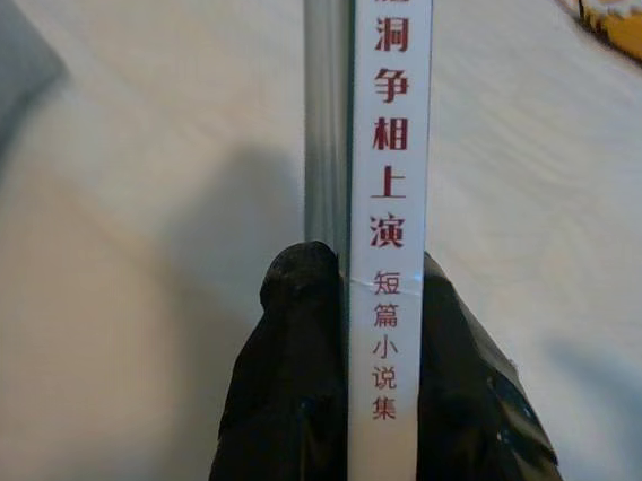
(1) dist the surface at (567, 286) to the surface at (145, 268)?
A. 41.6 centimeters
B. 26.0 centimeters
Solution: B
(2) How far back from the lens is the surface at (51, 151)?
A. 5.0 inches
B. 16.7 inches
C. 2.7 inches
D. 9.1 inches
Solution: D
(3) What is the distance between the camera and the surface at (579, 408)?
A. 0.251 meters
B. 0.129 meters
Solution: A
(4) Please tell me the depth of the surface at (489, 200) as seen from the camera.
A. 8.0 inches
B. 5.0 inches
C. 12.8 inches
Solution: C
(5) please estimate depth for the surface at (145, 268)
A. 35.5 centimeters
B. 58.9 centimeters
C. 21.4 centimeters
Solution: C
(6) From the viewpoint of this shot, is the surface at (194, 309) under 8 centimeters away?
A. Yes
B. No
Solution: B
